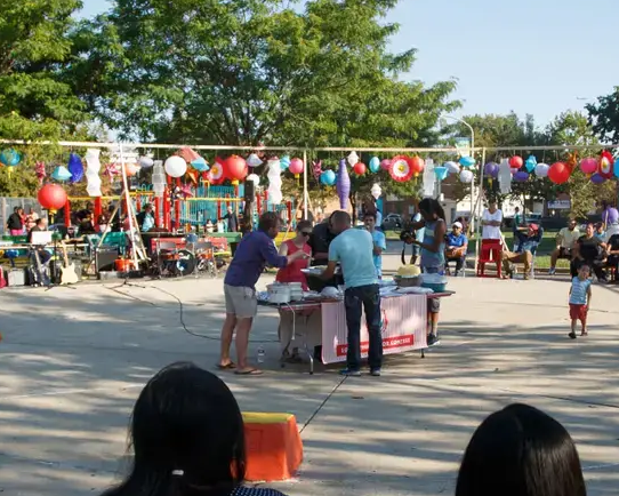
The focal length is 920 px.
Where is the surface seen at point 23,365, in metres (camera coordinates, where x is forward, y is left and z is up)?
(10.52, 3.22, -1.34)

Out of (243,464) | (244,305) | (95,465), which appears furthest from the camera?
(244,305)

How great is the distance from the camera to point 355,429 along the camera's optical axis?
7363 mm

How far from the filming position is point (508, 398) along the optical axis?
844cm

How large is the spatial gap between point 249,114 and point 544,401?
2837 cm

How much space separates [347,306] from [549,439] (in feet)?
25.5

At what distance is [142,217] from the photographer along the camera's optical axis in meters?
28.7

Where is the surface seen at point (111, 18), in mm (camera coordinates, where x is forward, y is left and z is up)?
(34841, 7114, 8218)

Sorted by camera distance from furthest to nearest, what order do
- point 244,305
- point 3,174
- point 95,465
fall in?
point 3,174 > point 244,305 > point 95,465

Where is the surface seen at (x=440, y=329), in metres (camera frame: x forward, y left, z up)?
(13.45, -1.95, -1.22)

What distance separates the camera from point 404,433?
23.5 ft

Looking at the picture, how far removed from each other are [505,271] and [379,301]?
13.9 meters

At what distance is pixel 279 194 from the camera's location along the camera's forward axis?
25.8 metres

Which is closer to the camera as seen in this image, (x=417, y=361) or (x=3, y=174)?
(x=417, y=361)

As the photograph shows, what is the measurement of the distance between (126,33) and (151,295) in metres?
18.2

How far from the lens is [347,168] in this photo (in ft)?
87.9

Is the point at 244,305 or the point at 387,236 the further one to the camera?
the point at 387,236

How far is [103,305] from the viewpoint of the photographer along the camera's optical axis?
16.9 metres

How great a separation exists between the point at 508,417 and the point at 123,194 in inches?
857

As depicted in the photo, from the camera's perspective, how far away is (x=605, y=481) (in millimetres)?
5809

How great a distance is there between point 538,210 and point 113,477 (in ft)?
226

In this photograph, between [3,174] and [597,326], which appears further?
[3,174]

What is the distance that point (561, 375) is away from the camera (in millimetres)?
9658
